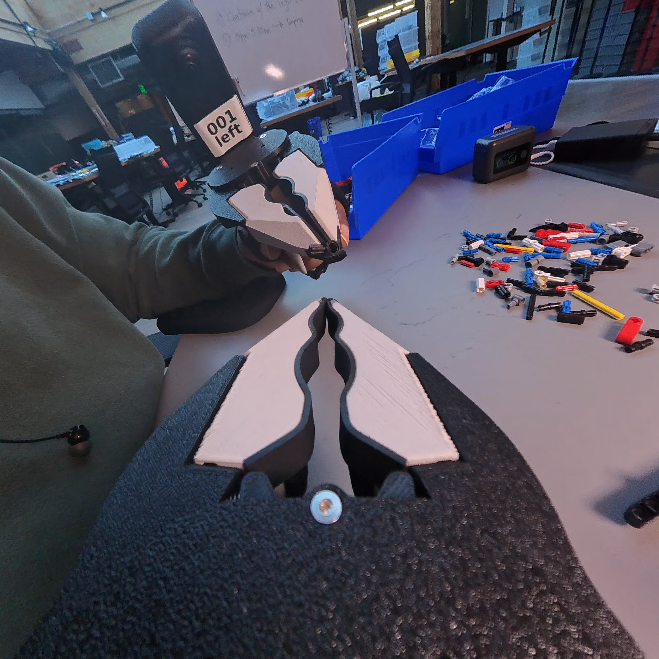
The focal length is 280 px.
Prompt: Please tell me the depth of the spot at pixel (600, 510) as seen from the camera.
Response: Around 13.6 cm.

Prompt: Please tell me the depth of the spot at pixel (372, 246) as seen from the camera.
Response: Around 40.0 cm.

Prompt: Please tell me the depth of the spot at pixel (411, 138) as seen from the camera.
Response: Around 48.5 cm.

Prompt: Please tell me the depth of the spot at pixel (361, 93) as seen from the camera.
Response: Around 210.0 cm.

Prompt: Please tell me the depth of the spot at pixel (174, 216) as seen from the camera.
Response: Around 408.1 cm.

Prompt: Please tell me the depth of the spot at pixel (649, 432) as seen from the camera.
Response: Around 15.4 cm.

